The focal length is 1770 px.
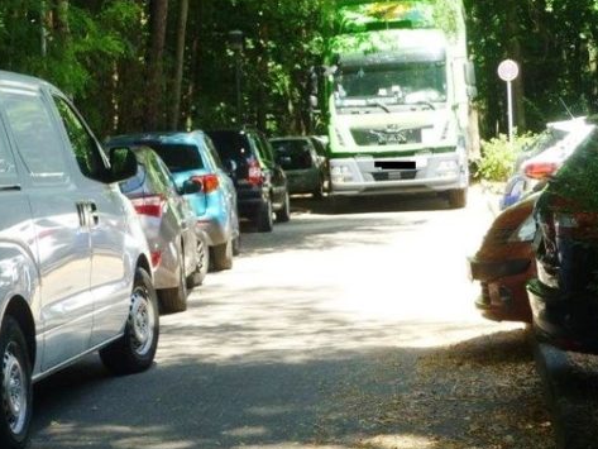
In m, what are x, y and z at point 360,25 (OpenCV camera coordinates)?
(1.19, -3.80, 33.93)

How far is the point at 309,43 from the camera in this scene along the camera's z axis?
176 ft

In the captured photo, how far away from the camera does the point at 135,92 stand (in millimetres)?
29426

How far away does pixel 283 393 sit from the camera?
10.8m

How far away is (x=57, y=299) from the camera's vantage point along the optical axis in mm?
9582

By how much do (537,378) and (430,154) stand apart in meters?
22.9

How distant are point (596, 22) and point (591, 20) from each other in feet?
2.69

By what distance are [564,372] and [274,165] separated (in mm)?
22412

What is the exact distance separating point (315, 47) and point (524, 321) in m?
39.1

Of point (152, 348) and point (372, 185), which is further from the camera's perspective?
point (372, 185)

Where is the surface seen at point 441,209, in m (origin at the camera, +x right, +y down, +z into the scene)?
(2.84, -0.30, 35.28)

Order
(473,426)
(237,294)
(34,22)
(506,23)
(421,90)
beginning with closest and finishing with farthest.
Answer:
1. (473,426)
2. (237,294)
3. (34,22)
4. (421,90)
5. (506,23)

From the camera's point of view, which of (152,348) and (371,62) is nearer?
(152,348)

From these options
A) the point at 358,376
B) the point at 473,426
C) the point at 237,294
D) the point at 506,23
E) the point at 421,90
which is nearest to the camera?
the point at 473,426

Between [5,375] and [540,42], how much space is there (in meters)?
50.4

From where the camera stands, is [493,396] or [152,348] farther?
[152,348]

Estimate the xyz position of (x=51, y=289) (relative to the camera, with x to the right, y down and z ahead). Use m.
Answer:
(-1.32, 0.34, 9.44)

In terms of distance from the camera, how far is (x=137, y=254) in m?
11.7

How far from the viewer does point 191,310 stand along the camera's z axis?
16.6 meters

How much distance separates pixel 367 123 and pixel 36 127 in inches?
951

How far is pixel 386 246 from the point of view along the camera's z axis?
2476 cm

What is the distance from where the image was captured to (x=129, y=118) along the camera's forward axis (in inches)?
1175

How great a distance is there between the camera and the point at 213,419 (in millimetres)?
9933
